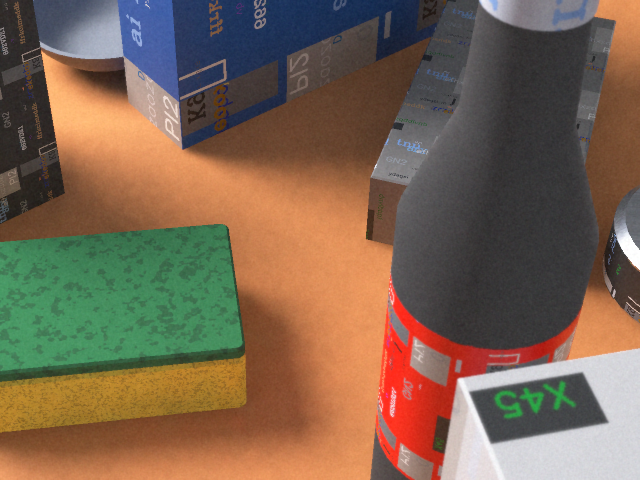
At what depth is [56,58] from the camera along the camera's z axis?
0.603 meters

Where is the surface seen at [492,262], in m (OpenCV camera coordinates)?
(0.047, 0.006, 0.311)

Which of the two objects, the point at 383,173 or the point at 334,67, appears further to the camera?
the point at 334,67

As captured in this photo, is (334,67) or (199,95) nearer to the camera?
(199,95)

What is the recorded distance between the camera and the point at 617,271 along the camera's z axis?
493 mm

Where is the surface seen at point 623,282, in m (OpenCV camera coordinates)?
(0.131, 0.018, 0.490)

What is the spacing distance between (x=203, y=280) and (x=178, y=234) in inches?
1.17

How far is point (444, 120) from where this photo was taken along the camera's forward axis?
0.536 metres

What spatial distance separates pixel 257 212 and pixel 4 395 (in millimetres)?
163

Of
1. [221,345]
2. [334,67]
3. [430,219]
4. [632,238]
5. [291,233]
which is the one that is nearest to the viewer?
[430,219]

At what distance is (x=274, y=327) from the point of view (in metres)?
0.490

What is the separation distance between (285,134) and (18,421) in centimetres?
21.8

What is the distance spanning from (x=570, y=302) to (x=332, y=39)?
0.309 meters

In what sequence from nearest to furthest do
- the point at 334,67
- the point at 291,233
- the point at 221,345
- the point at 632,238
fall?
the point at 221,345, the point at 632,238, the point at 291,233, the point at 334,67

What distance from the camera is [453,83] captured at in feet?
1.832

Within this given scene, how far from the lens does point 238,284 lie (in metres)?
0.508

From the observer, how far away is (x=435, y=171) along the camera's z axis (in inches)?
12.46

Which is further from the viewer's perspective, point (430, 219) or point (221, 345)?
point (221, 345)

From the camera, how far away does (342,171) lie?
568 mm

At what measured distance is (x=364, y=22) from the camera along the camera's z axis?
612 millimetres

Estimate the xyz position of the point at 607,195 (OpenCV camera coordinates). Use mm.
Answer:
(142, -22, 560)

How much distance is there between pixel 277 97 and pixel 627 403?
37.7 cm

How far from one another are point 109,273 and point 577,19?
246mm
